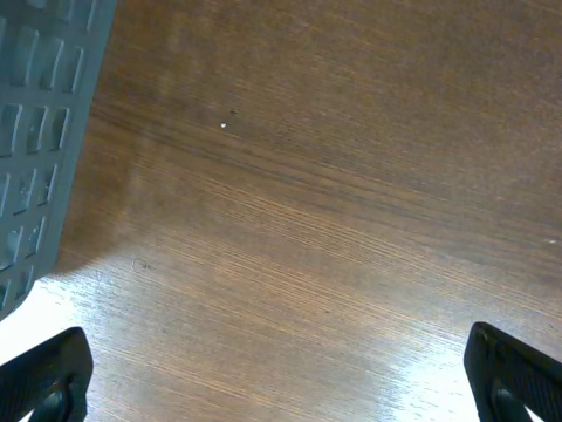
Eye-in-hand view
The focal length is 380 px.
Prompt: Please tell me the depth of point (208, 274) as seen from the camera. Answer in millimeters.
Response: The depth is 295mm.

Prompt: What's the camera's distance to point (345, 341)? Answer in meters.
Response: Maybe 0.29m.

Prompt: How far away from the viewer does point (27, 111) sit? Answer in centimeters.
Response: 20cm or so.

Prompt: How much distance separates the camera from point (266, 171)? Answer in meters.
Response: Maybe 0.28m.

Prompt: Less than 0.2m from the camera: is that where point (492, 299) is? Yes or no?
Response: no

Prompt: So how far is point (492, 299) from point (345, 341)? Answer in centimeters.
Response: 11cm or so.

